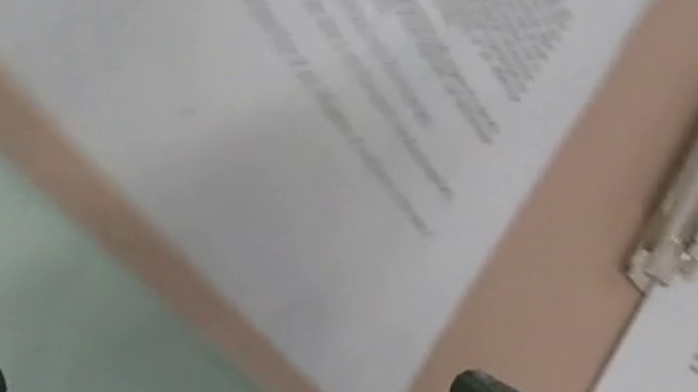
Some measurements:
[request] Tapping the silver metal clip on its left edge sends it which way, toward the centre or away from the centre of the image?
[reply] away from the centre
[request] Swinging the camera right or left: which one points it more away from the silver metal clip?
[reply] left
